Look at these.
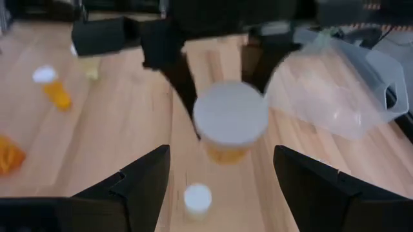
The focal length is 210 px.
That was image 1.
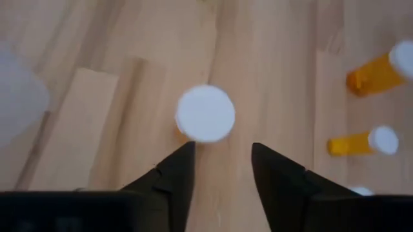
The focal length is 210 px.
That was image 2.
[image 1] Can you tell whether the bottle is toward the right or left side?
Left

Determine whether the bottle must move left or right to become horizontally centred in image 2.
Left

